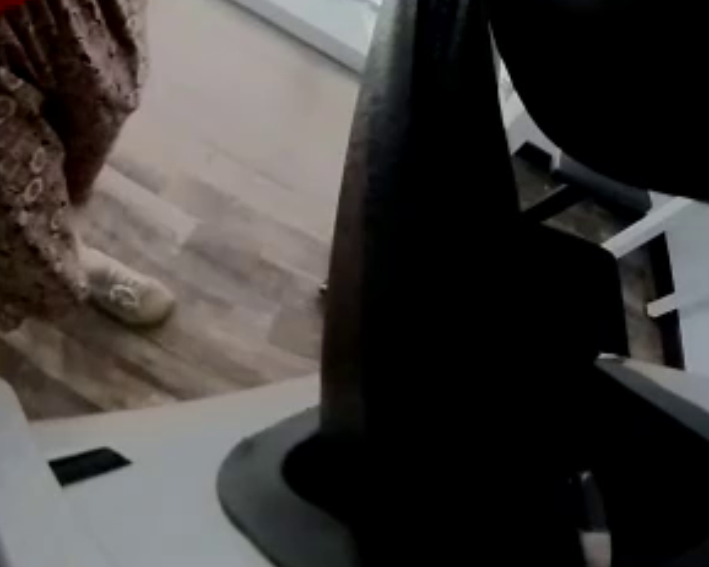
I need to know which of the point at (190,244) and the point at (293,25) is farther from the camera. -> Checking the point at (190,244) against the point at (293,25), the farther from the camera turns out to be the point at (293,25).
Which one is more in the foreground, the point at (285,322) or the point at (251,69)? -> Comparing the point at (285,322) with the point at (251,69), the nearer to the camera is the point at (285,322).
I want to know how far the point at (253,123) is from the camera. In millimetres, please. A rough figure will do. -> From where the picture was taken, the point at (253,123) is about 1148mm away.
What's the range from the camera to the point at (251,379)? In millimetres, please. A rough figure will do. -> The point at (251,379) is at a depth of 939mm.
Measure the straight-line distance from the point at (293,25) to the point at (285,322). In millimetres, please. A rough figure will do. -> In the real scene, the point at (293,25) and the point at (285,322) are separated by 1060mm, point to point.
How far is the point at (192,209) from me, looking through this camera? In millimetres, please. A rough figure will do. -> The camera sees the point at (192,209) at a depth of 1024mm.
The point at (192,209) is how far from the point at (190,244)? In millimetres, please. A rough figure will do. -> Measured in 3D, the distance from the point at (190,244) to the point at (192,209) is 95mm.
